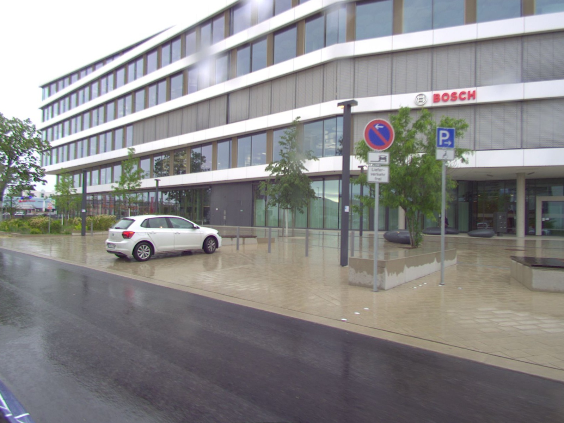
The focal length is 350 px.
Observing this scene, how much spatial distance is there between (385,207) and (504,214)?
20.4 m

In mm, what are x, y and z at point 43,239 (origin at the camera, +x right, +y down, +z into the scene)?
(-15638, 1800, 22594)

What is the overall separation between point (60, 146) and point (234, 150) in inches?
1709

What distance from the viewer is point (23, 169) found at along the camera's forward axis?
46209 millimetres

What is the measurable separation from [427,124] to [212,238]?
834 centimetres

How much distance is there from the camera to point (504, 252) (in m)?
29.8

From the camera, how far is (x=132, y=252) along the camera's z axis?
10.5 metres

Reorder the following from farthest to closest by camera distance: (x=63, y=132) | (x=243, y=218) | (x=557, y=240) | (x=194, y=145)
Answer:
(x=63, y=132) → (x=194, y=145) → (x=243, y=218) → (x=557, y=240)

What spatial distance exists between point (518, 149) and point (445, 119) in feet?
66.0

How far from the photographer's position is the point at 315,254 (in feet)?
42.5

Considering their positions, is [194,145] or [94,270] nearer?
[94,270]

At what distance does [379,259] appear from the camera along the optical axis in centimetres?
1151

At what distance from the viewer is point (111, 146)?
49.9 metres

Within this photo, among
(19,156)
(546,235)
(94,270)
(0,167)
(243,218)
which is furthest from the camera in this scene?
(19,156)

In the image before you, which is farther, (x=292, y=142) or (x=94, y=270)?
(x=292, y=142)

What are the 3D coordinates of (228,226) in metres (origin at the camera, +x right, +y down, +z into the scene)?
(-5.58, 1.55, 36.57)

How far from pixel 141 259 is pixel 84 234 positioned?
53.0 feet

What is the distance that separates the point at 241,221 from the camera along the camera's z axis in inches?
1396

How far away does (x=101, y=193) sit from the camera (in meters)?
53.5

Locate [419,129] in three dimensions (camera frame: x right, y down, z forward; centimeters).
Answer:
(290, -168, 752)

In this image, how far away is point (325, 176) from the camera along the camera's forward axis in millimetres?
29317

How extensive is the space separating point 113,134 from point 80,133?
11.6 meters

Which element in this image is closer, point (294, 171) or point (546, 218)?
point (294, 171)
